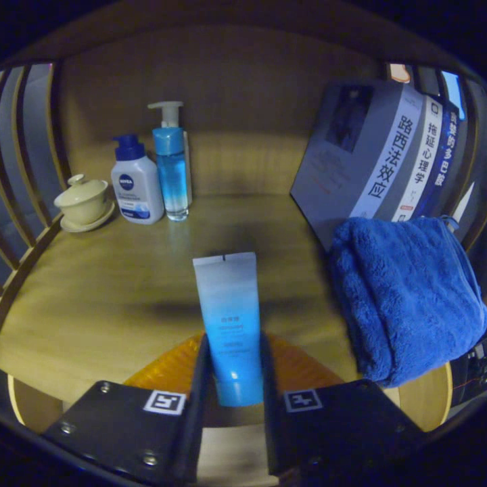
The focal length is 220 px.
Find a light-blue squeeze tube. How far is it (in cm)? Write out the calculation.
Position in the image: (229, 318)
Edges: (205, 333), (260, 327)
Size in pixels = sqrt((260 - 205)^2 + (333 - 327)^2) = 55 px
Physical size ≈ 3.3 cm
Depth = focal length * physical size / size in pixels = 220 * 3.3 / 55 = 13.2 cm
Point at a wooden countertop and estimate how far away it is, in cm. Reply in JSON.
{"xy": [110, 297], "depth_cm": 19.1}
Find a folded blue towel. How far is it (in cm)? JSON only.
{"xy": [408, 297], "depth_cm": 12.6}
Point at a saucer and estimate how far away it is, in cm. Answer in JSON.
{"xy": [91, 226], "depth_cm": 25.8}
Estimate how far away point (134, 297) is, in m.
0.194
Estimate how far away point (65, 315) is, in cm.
16.6
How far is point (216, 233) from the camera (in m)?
0.280
